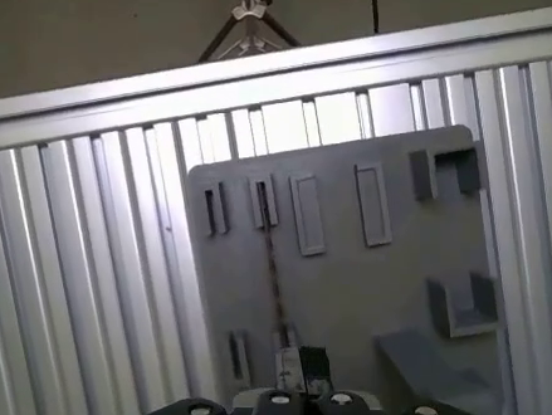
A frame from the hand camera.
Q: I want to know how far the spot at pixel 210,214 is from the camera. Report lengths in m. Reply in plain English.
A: It's about 0.343 m away.
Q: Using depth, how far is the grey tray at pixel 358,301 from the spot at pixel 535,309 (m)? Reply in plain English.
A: ~0.134 m
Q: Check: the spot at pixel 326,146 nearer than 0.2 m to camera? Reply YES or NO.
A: NO
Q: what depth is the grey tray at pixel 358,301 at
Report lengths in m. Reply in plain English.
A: Its depth is about 0.361 m.
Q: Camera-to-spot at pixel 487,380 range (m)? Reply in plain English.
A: Its depth is about 0.366 m.
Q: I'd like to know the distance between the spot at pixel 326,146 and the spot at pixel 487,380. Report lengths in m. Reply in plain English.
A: I get 0.210 m.
